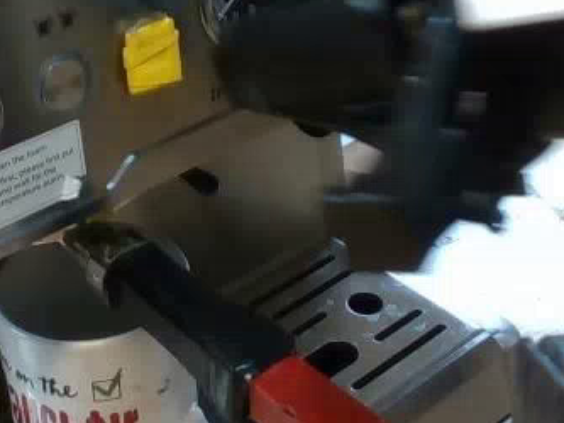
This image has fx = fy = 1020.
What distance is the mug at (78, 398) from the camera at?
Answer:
15.5 inches
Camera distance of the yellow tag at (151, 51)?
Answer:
11.9 inches
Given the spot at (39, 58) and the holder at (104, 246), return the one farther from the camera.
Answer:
the holder at (104, 246)
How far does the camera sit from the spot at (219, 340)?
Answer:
12.2 inches
